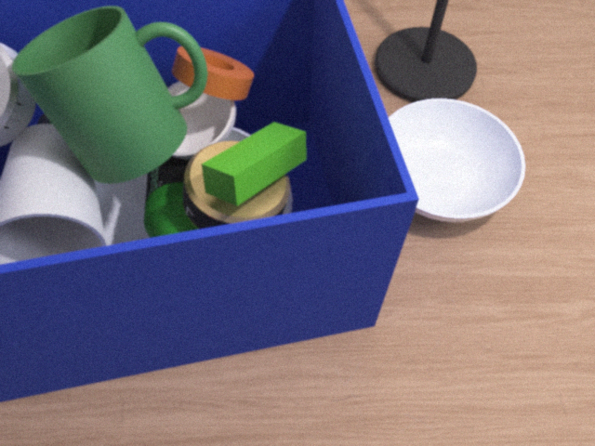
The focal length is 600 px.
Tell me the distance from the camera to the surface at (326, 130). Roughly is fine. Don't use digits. fifty-nine centimetres
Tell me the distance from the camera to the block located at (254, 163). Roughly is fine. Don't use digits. forty-three centimetres
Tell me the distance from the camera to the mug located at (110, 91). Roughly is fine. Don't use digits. forty centimetres
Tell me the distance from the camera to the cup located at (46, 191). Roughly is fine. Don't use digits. forty-two centimetres
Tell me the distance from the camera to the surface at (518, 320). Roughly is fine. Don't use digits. fifty-seven centimetres
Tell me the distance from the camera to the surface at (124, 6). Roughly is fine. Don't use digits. fifty centimetres
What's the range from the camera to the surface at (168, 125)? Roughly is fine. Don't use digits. forty-four centimetres
